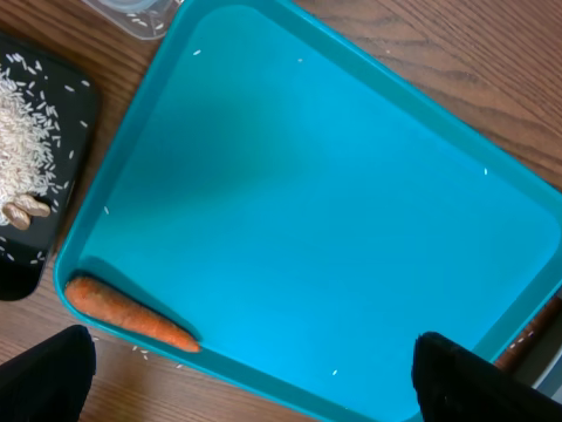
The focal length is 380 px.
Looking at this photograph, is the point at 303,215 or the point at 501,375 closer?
the point at 501,375

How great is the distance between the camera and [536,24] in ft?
1.014

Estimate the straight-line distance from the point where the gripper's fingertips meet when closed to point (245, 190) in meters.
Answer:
0.225

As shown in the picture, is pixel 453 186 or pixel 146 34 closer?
pixel 146 34

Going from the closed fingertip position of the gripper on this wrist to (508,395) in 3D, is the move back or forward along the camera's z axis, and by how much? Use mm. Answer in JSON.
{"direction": "back", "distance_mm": 29}

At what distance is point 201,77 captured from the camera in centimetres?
28.0

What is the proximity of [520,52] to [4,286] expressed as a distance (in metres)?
0.449

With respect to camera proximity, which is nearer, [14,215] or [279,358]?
[14,215]

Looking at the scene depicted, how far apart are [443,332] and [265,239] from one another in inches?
8.24

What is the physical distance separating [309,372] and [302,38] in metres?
0.306

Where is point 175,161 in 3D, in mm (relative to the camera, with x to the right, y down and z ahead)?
(-84, -39, 296)

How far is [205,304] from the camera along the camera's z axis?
0.341 meters

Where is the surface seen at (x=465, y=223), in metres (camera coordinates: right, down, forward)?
(0.165, 0.011, 0.353)

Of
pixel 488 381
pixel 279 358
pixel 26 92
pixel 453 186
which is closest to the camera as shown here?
pixel 488 381

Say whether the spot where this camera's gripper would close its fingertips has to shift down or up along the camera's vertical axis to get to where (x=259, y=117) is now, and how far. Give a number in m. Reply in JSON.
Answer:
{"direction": "up", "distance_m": 0.106}

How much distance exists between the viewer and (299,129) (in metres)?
0.304

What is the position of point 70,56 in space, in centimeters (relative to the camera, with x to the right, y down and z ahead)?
(-15.2, -11.2, 26.4)

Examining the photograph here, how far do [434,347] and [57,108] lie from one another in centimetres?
29.1

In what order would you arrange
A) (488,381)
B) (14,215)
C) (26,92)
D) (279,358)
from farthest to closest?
(279,358) → (14,215) → (26,92) → (488,381)

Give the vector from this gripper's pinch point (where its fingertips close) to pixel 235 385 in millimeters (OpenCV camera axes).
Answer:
(-36, 131, 263)

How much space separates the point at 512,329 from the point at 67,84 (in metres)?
0.454

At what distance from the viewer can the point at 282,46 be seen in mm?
283

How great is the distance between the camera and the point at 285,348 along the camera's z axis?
369 mm

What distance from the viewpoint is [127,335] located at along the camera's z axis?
0.323 m

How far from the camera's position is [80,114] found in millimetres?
274

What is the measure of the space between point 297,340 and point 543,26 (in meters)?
0.334

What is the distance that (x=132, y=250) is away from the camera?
0.314m
